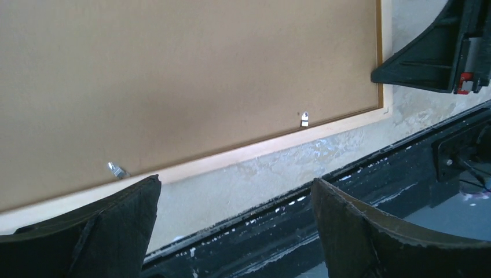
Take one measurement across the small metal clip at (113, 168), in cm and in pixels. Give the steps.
True size ≈ 1.9 cm
Opposite edges: (107, 164), (124, 176)
Size in the image = sqrt((124 - 107)^2 + (176 - 164)^2) = 21 px
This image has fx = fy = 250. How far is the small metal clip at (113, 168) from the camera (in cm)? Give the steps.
Distance from the camera = focal length * true size / size in the image = 250 * 1.9 / 21 = 22.6 cm
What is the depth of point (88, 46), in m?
0.20
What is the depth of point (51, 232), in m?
0.07
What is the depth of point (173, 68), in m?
0.23
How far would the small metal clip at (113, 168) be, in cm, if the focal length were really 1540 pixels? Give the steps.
Distance from the camera = focal length * true size / size in the image = 1540 * 1.9 / 21 = 139.3 cm
